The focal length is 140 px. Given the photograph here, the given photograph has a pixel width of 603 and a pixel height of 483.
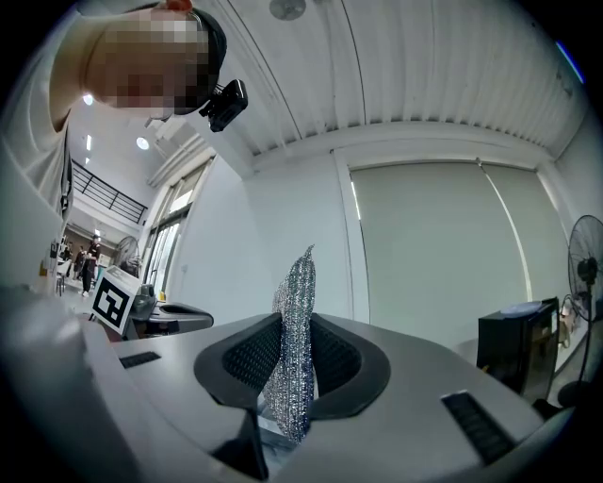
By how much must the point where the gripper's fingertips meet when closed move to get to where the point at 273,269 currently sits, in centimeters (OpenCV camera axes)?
(-19.9, 16.9, 96.5)

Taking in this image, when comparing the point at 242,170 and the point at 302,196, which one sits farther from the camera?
the point at 242,170

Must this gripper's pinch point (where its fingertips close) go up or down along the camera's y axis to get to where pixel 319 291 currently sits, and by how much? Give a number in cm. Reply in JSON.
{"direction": "down", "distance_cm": 28.5}

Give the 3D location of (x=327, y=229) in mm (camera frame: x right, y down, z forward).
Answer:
(198, -79, 1043)

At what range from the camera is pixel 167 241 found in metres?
2.504

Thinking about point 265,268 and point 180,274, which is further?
point 180,274

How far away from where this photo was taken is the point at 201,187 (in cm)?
211.8

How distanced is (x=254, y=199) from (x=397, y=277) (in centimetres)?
146.6

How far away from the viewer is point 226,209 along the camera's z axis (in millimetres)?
1558

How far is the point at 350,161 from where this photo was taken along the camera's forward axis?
1288 millimetres

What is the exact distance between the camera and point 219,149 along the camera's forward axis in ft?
3.894

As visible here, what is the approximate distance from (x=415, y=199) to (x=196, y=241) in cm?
241.7

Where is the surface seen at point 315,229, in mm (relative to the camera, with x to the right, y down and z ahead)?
(110, -81, 1075)

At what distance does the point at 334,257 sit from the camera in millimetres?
953

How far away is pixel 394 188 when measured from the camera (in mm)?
1117

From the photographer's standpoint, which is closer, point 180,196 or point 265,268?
point 265,268

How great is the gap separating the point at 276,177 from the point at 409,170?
4.465ft

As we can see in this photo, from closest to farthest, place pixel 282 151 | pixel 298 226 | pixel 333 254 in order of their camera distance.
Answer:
pixel 333 254, pixel 298 226, pixel 282 151

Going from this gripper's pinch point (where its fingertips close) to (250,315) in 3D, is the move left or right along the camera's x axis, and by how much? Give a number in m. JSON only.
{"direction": "left", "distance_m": 0.380}

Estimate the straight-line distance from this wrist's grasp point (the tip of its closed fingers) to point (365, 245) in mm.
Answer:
1064

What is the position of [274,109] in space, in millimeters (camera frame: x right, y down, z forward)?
(-242, -1216, 1046)

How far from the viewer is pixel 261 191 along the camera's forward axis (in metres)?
1.441

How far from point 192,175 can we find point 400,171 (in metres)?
4.922

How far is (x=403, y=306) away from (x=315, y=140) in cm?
166.9

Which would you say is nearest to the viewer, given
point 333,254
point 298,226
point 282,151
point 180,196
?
point 333,254

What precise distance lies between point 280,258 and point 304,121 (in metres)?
1.339

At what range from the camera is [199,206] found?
1.883 meters
